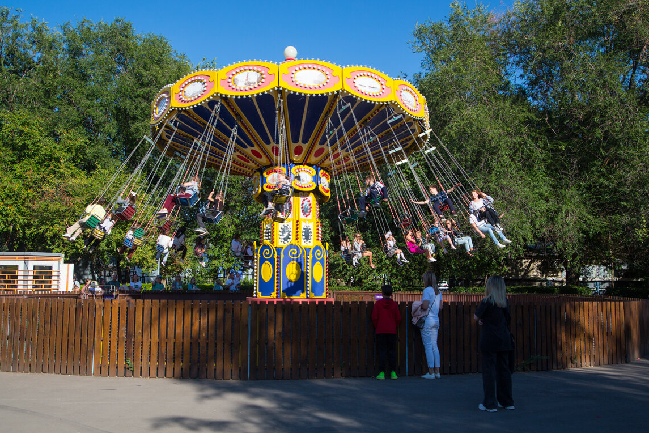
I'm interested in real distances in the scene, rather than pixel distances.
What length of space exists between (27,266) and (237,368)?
15891mm

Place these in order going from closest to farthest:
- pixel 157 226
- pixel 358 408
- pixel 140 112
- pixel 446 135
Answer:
pixel 358 408 → pixel 157 226 → pixel 446 135 → pixel 140 112

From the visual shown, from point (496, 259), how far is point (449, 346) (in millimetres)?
15243

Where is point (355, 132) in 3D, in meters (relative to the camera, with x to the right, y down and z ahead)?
(0.76, -2.09, 13.36)

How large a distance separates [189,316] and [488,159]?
17.6m

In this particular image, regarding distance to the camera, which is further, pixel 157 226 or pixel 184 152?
pixel 184 152

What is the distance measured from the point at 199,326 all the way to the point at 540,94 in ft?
71.7

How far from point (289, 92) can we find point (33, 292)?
10.5 m

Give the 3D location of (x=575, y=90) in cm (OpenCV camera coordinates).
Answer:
(1029, -515, 2202)

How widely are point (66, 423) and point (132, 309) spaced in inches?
115

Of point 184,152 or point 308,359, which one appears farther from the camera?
point 184,152

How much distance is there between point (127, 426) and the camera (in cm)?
544

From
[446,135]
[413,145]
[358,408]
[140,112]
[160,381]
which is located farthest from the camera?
[140,112]

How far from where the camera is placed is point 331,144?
13.8 metres

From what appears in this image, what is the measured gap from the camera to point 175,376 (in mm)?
8135

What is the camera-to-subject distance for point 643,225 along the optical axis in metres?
20.7

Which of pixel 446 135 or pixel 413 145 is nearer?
pixel 413 145

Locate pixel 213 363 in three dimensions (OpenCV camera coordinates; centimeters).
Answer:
(-171, 226, 817)

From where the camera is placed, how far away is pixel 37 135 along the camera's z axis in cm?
2932

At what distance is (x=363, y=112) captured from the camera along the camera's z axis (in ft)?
40.2

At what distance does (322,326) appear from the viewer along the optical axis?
27.8 ft

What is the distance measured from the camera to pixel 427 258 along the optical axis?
1257 centimetres

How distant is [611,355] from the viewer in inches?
393
